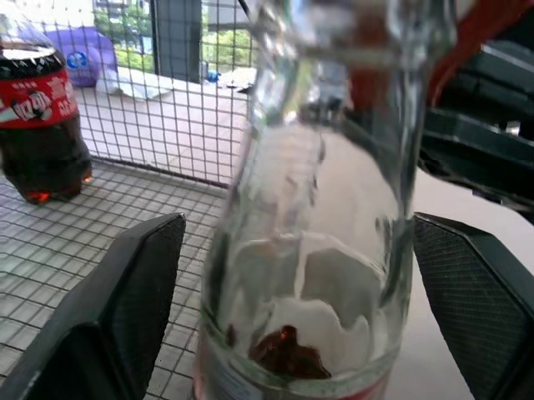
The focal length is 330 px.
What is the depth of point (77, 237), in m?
0.241
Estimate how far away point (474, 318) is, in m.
0.069
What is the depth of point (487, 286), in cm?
6.6
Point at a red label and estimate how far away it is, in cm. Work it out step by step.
Location: (37, 102)
Edge pixels: (31, 78), (40, 126)
Apparent size = √((40 - 31)² + (126 - 78)²) = 49 px
True size ≈ 3.2 cm
Depth = focal length × true size / apparent size = 330 × 3.2 / 49 = 21.6 cm
